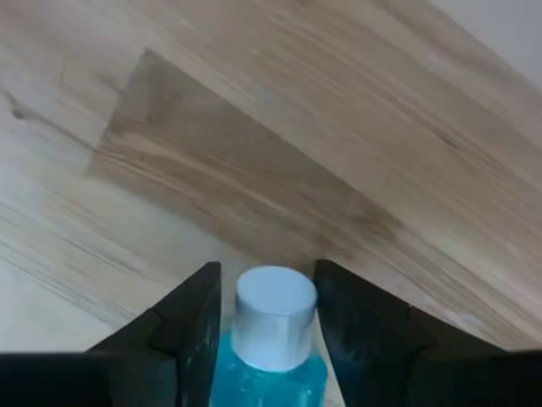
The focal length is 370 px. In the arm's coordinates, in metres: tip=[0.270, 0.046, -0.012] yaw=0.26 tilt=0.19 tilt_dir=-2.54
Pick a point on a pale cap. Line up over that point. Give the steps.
Pale cap: at (272, 322)
Spot straight below the gripper: (272, 270)
Error right in the image ≈ 0.002 m
Error up in the image ≈ -0.005 m
Image right, in the arm's axes = (cos(yaw), sin(yaw)) = (cos(0.26), sin(0.26)) = (0.966, 0.257)
Image up, in the arm's axes = (-sin(yaw), cos(yaw)) = (-0.257, 0.966)
Move = error right × image right + error up × image up = 0.002 × (0.966, 0.257) + (-0.005) × (-0.257, 0.966) = (0.003, -0.004) m
Target = tip + move = (0.270, 0.046) + (0.003, -0.004) = (0.273, 0.042) m
Distance to move = √(0.003² + (-0.004)²) = 0.005 m
Lined up to begin with (within 0.02 m)? 0.005 < 0.02, so yes
